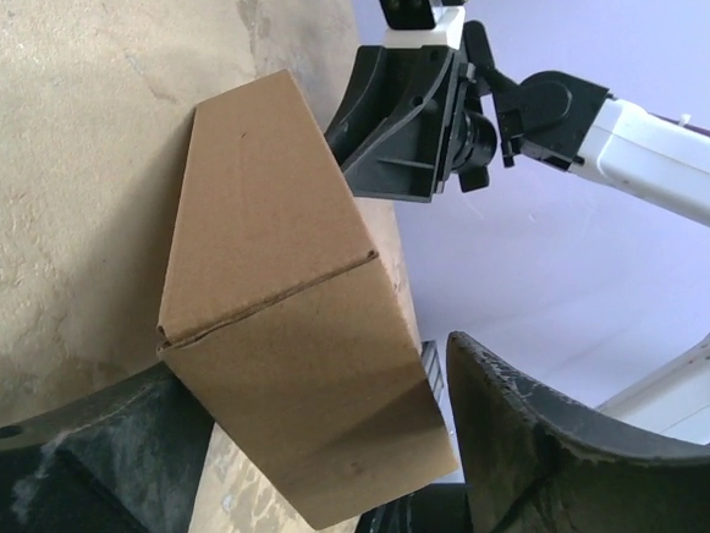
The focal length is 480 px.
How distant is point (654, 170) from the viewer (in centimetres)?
35.2

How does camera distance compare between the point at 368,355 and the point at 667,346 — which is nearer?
the point at 368,355

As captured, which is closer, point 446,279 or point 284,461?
point 284,461

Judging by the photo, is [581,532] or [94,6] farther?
[94,6]

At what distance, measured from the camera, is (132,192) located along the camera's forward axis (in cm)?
19.5

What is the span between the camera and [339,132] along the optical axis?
11.29 inches

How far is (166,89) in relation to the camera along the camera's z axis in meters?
0.23

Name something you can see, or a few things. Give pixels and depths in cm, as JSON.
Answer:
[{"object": "box", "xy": [282, 333], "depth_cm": 10.5}]

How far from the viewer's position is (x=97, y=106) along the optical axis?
184 millimetres

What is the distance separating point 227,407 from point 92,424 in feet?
0.12

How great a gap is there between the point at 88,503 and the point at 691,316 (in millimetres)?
713

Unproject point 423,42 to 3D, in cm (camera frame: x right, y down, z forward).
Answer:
(4.7, -15.4, 32.4)

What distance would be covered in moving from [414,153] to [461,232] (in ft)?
1.21

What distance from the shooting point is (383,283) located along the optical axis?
0.11 metres

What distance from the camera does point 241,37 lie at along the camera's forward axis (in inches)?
11.81

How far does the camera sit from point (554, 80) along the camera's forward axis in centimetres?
36.3

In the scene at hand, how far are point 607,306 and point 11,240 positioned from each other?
660 mm

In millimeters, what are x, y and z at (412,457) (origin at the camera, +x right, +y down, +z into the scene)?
(17, 55, 137)
